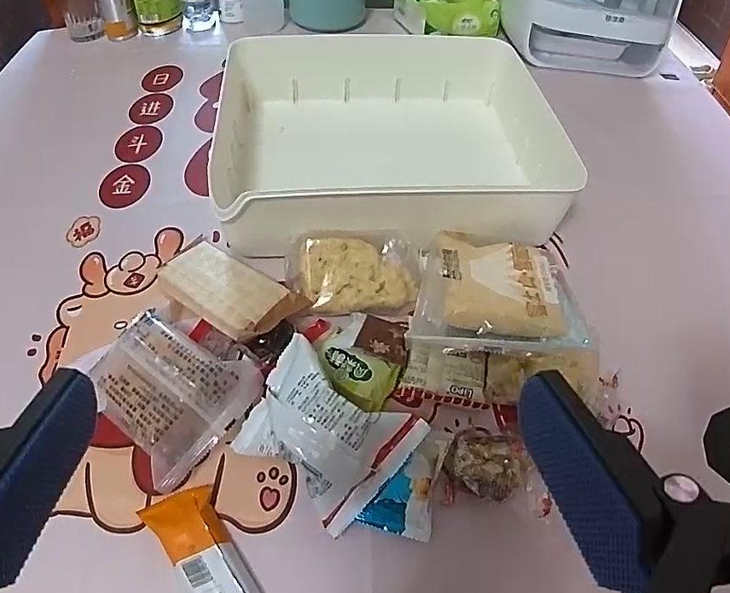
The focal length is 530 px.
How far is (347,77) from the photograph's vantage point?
55.7 centimetres

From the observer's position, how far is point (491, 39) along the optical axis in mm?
531

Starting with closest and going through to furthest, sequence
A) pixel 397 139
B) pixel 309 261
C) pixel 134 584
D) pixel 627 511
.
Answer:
pixel 627 511, pixel 134 584, pixel 309 261, pixel 397 139

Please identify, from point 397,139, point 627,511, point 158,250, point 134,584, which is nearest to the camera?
point 627,511

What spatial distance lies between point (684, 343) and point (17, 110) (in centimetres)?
82.9

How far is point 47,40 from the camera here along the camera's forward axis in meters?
0.665

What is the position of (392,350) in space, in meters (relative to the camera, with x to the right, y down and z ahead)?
(0.020, 0.038, 0.370)

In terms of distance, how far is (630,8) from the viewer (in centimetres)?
57.3

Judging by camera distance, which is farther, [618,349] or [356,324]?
[618,349]

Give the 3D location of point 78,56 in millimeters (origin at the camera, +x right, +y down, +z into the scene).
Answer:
(-422, -349, 634)

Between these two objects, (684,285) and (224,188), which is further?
(684,285)

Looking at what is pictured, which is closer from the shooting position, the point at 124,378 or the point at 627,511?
the point at 627,511

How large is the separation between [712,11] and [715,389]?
3.025 metres

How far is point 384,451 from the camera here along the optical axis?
0.333 m

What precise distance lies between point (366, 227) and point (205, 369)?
17.1 cm

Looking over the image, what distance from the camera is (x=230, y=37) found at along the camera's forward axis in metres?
0.667

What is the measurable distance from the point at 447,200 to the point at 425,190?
0.076ft

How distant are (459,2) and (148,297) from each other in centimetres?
56.7

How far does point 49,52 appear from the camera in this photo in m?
0.642

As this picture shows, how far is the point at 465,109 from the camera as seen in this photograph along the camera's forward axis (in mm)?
589

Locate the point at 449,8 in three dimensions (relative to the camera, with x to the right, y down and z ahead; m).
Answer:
(0.126, -0.389, 0.639)

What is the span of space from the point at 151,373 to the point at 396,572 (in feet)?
0.700

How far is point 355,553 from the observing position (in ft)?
1.055
